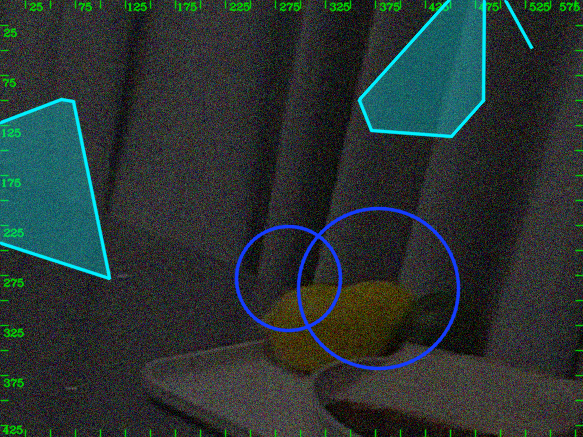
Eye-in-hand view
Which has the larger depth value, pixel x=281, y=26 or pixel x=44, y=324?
Pixel x=281, y=26.
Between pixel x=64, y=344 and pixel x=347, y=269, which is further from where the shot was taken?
I think pixel x=347, y=269.
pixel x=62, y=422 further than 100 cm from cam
No.
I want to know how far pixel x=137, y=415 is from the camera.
It's roughly 66.6 cm from the lens.
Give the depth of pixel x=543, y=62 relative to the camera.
Looks like 89.7 cm.
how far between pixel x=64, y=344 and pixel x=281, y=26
Just about 42.8 cm.
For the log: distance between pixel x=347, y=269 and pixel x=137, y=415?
That's roughly 39.1 cm.
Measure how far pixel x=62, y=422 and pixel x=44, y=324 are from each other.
Roughly 17.0 cm in a straight line.
